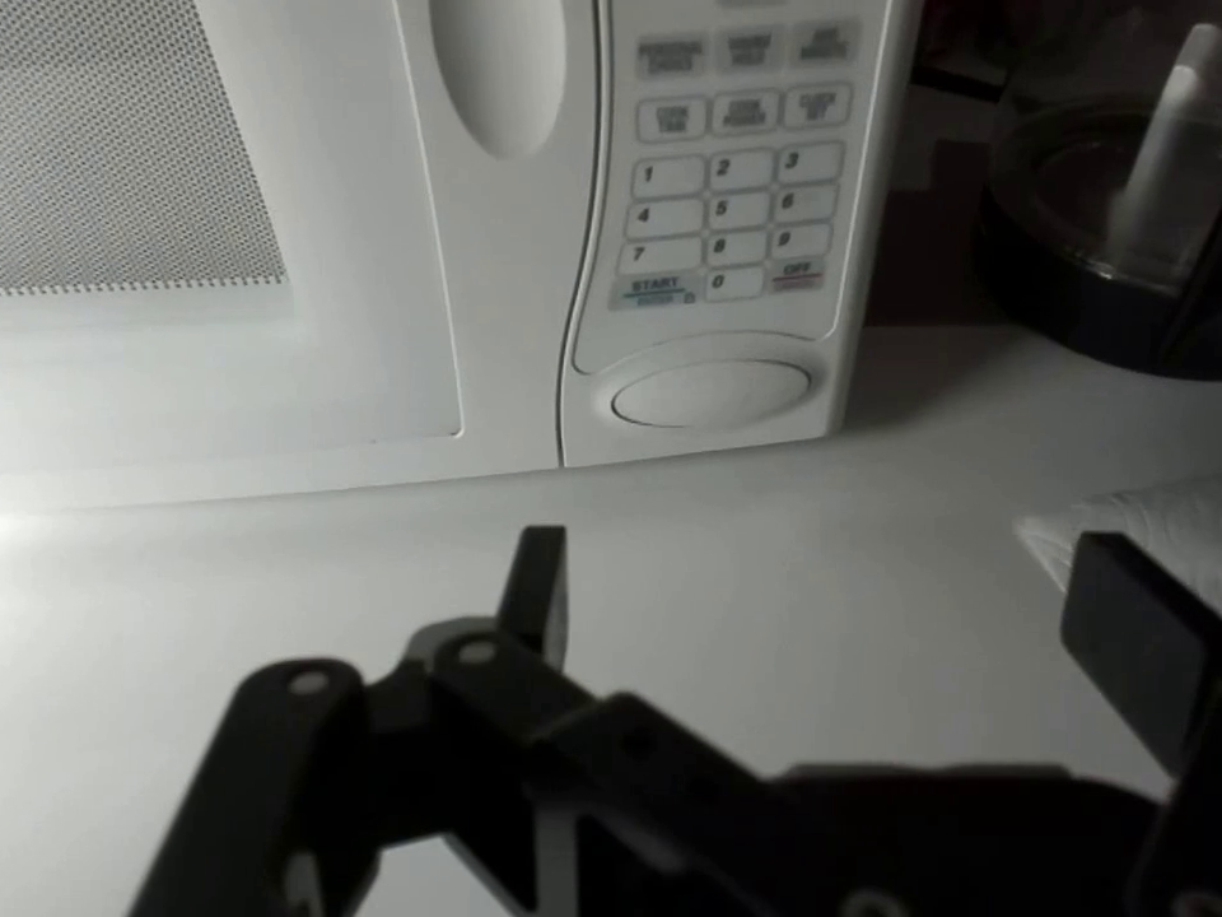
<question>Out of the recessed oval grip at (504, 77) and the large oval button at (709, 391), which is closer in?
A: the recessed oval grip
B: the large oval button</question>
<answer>A</answer>
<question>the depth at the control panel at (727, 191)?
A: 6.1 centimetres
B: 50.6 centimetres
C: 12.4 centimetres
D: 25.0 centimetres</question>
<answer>D</answer>
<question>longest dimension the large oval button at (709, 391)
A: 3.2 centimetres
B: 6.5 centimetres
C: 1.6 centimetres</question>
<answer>B</answer>
